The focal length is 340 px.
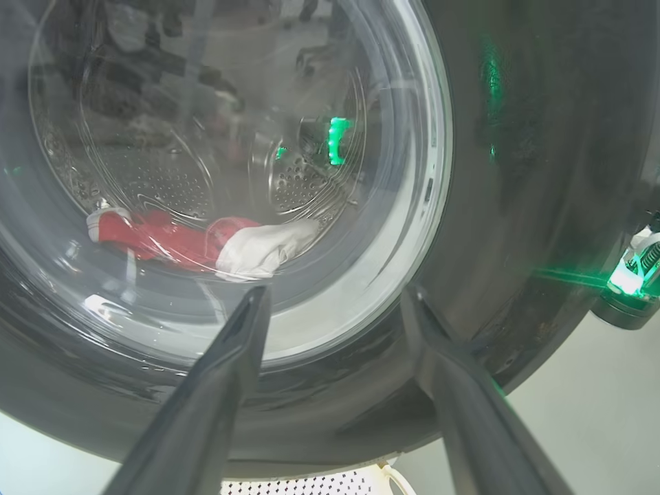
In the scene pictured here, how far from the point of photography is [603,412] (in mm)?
725

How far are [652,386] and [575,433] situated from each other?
15.18 inches

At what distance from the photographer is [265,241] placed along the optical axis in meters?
0.361

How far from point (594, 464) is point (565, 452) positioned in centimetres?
5.2

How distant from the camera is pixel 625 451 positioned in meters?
0.638

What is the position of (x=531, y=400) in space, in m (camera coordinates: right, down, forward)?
(0.438, 0.334, 0.719)

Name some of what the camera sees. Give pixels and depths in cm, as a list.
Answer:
- clothes (190, 240): 34.5 cm

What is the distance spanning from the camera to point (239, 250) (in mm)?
355

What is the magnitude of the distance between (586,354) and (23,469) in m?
1.183

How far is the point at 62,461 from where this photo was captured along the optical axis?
339 millimetres

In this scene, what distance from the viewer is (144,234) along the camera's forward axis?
321mm

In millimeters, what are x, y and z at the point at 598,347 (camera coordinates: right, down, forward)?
(783, 293, 949)

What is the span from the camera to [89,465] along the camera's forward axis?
1.148 feet

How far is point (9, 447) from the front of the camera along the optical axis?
31.6 cm

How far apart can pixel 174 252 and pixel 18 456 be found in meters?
0.257
